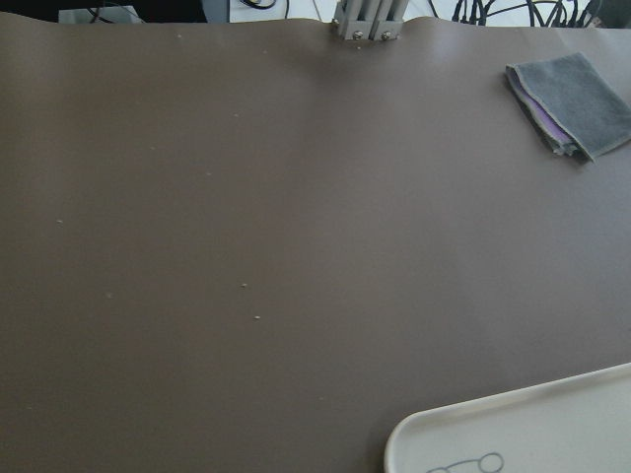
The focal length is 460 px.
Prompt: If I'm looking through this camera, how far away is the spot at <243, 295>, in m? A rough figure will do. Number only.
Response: 0.34

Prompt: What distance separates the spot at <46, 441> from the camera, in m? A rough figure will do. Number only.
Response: 0.27

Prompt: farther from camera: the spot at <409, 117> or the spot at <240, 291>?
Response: spot at <409, 117>

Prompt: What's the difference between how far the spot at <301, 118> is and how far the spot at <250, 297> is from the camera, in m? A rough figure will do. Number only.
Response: 0.09

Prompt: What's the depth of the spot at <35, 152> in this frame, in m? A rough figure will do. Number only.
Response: 0.36

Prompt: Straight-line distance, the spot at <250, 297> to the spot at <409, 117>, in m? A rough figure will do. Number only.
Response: 0.25

